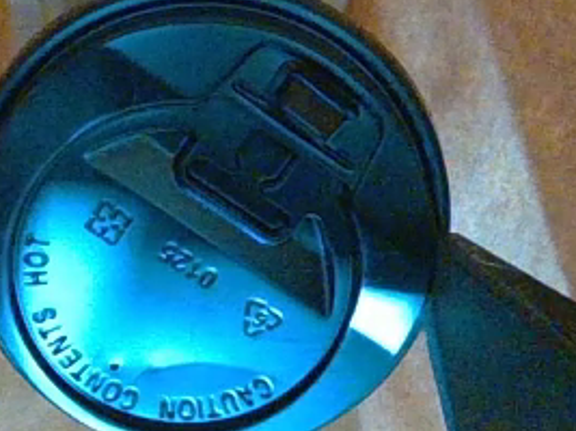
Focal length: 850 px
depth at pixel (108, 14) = 12.9 centimeters.
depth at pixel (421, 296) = 14.1 centimeters.
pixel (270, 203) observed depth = 13.5 centimeters.
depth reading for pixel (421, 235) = 13.9 centimeters.
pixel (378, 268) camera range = 13.9 centimeters.
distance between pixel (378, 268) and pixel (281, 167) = 2.3 centimeters.
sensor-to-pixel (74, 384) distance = 13.9 centimeters.
